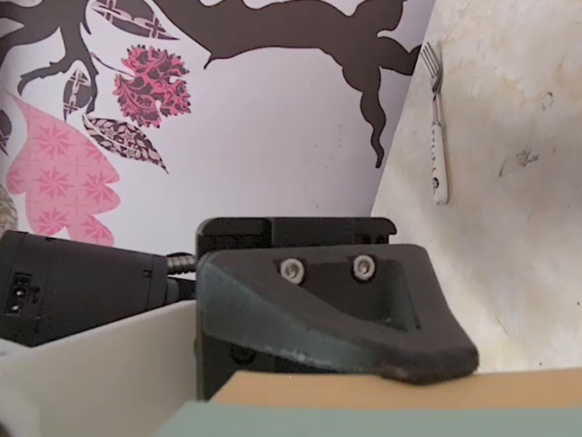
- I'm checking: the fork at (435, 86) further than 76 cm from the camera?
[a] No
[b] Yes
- a
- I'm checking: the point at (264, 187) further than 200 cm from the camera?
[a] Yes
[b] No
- b
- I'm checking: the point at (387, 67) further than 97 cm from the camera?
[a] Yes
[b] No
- b
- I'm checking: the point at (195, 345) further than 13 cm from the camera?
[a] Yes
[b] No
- a
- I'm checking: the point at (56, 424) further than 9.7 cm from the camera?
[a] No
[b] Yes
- b
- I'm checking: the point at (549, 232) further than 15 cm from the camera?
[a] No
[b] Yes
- b
